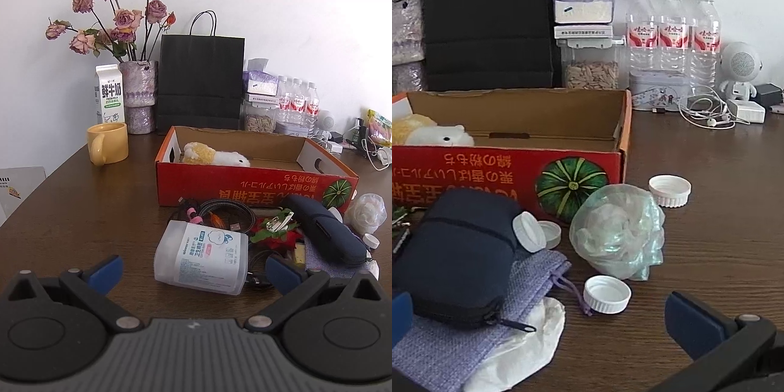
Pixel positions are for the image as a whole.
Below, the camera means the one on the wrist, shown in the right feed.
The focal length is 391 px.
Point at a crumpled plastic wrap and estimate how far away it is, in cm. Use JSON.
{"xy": [617, 232], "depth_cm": 24.2}
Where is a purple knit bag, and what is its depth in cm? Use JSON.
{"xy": [455, 342], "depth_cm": 19.8}
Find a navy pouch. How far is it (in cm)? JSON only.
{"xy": [460, 258], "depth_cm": 22.8}
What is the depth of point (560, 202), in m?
0.318
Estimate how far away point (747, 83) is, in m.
0.670
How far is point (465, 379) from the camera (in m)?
0.178
